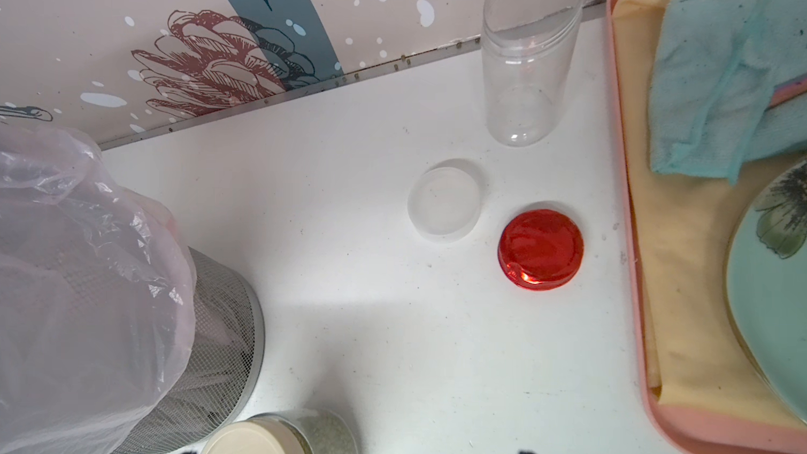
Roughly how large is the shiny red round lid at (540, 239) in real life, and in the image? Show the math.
Actual size ≈ 6.4 cm
Opposite edges: (540, 209), (540, 290)
Apparent size = 290 − 209 = 81 px
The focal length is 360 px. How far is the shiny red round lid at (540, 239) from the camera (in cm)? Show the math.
Depth = focal length × actual size / apparent size = 360 × 6.4 / 81 = 28.4 cm
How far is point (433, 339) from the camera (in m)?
0.322
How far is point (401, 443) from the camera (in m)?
0.309
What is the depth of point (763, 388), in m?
0.225
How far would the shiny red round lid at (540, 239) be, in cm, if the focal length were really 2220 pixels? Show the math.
Depth = focal length × actual size / apparent size = 2220 × 6.4 / 81 = 175.4 cm
